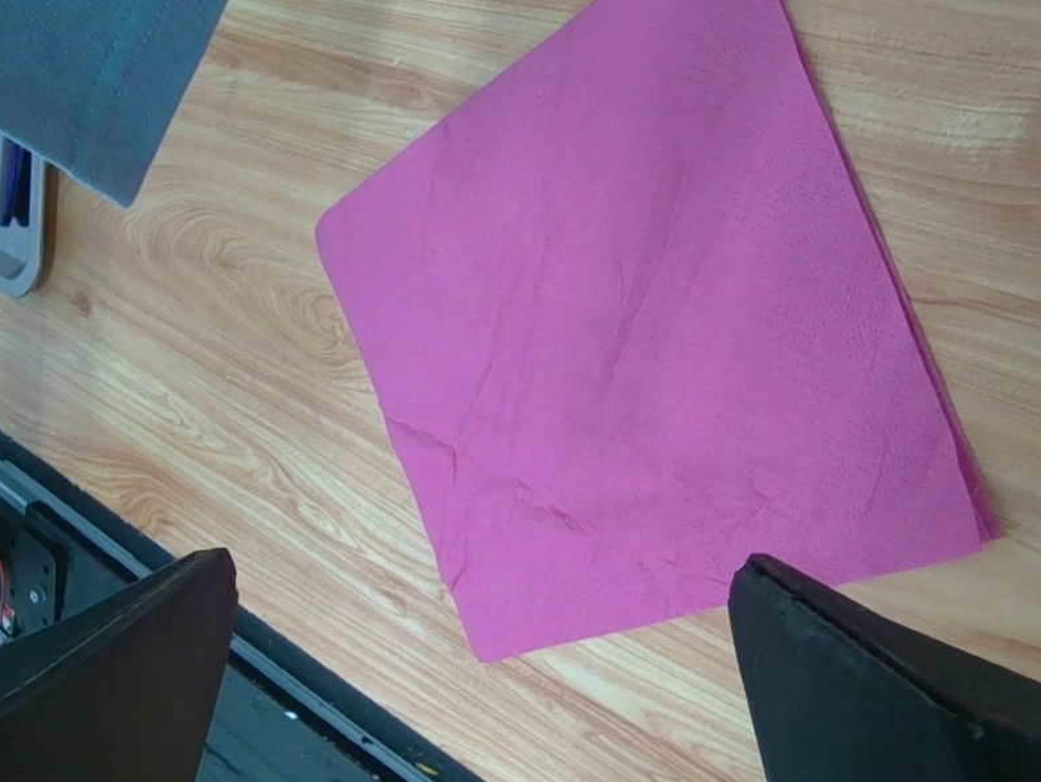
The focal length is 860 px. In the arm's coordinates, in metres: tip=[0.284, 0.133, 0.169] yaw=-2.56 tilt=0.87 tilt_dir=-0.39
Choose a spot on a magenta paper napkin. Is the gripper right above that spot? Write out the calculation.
Magenta paper napkin: at (629, 316)
Where the gripper would land: (748, 445)
Offset right in the picture ≈ -0.042 m
Offset up in the picture ≈ 0.041 m
Picture right, in the arm's axes = (cos(yaw), sin(yaw)) = (cos(-2.56), sin(-2.56)) = (-0.836, -0.549)
Picture up, in the arm's axes = (-sin(yaw), cos(yaw)) = (0.549, -0.836)
Move = offset right × picture right + offset up × picture up = -0.042 × (-0.836, -0.549) + 0.041 × (0.549, -0.836) = (0.058, -0.011) m
Target = tip + move = (0.284, 0.133) + (0.058, -0.011) = (0.342, 0.122) m
Length of the move = √(0.058² + (-0.011)²) = 0.059 m
Lined up (within 0.02 m)? 0.059 ≥ 0.02, so no
